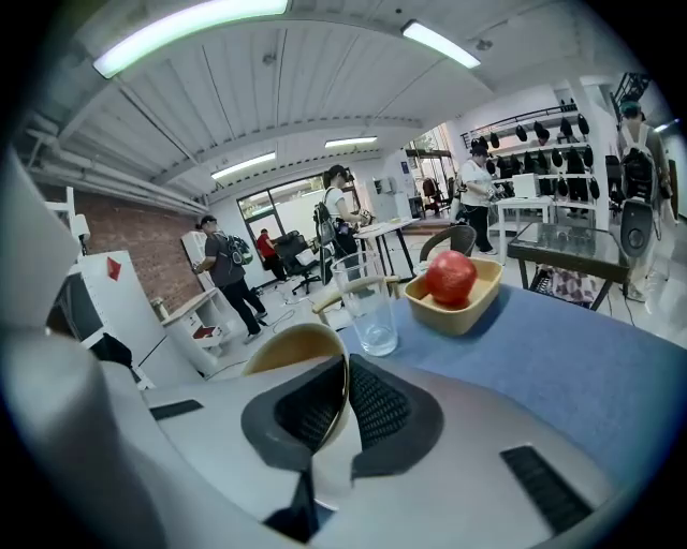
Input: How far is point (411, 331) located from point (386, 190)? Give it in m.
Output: 5.22 meters
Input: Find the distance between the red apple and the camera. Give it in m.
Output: 0.20 meters
